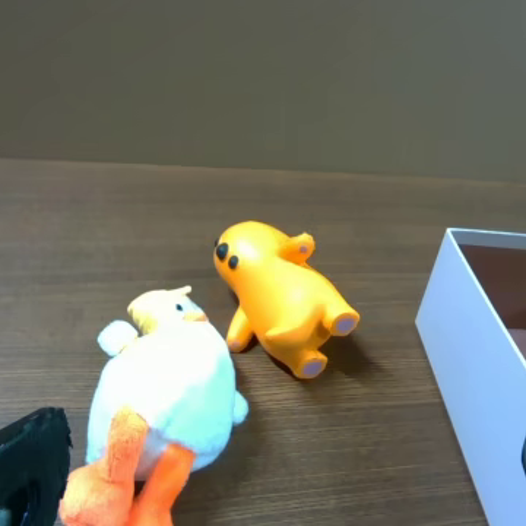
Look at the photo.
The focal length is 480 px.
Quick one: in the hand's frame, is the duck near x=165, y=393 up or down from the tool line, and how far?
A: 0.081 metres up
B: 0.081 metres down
B

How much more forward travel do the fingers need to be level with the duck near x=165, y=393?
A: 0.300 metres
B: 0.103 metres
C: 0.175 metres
B

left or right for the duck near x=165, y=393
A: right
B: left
B

